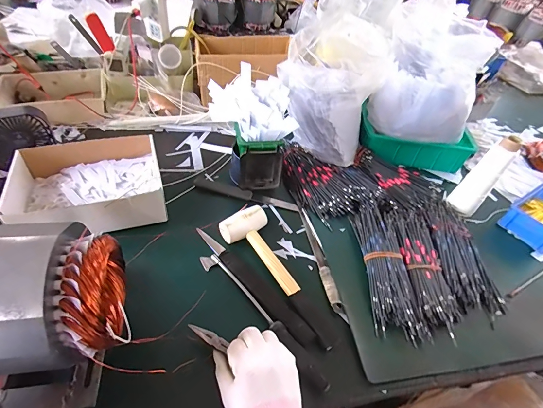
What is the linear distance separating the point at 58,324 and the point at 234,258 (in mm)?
283

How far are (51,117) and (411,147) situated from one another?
0.852 meters

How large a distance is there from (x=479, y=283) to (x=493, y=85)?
3.084 feet

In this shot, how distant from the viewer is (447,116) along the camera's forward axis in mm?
668

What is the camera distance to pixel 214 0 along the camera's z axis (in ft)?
4.014

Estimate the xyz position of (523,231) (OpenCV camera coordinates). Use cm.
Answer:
(48.7, 5.4, 65.6)

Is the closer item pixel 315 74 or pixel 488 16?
pixel 315 74

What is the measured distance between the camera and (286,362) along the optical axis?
0.398 meters

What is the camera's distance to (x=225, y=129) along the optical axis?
829 millimetres

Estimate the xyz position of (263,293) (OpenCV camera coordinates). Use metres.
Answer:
(-0.014, 0.138, 0.494)

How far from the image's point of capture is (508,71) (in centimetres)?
125.3

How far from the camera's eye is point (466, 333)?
504mm

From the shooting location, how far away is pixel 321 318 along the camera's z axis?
0.484 m

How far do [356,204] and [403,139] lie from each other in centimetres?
21.3

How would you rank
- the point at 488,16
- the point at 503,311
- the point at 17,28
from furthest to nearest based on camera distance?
the point at 488,16 → the point at 17,28 → the point at 503,311

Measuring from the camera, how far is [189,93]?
890 mm

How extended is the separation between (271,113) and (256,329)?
1.193 ft

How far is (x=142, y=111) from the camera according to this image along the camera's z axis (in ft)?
2.677

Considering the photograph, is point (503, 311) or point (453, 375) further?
point (503, 311)

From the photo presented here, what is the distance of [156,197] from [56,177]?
0.746 ft

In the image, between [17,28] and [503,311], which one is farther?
[17,28]

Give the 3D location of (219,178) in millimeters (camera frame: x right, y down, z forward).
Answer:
(-116, -56, 691)

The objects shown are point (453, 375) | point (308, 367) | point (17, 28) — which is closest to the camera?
point (308, 367)
